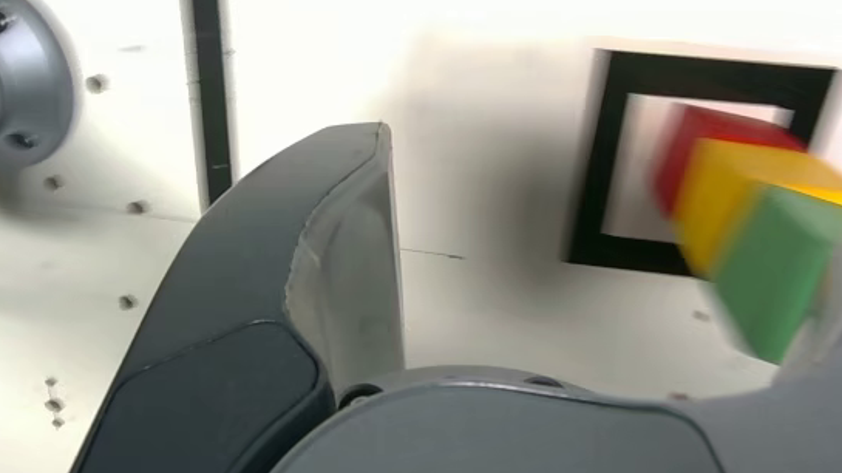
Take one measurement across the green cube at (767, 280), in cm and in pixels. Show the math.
Real size: about 4.6 cm
Edge pixels: (738, 327), (819, 199)
Size in pixels = sqrt((819 - 738)^2 + (327 - 199)^2) = 151 px
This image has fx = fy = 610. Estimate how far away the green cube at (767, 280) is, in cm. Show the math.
Distance from the camera = focal length * real size / size in pixels = 610 * 4.6 / 151 = 18.6 cm
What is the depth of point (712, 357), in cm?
31.0
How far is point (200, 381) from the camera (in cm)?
7.0
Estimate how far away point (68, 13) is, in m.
0.29
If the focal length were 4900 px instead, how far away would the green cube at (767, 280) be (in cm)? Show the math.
Distance from the camera = focal length * real size / size in pixels = 4900 * 4.6 / 151 = 149.3 cm
